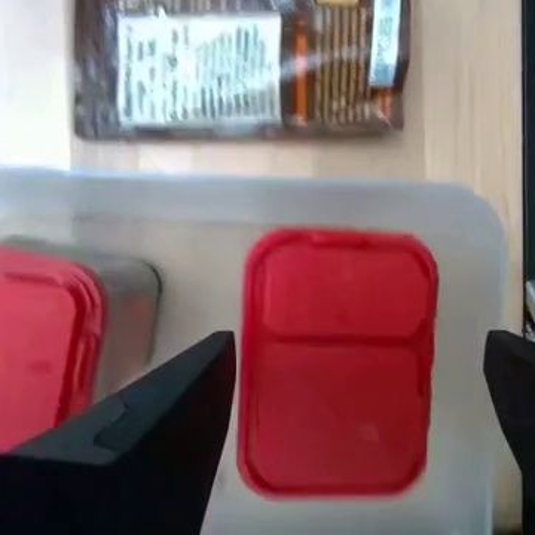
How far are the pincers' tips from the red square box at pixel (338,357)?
The fingertips are 0.5 cm from the red square box at pixel (338,357).
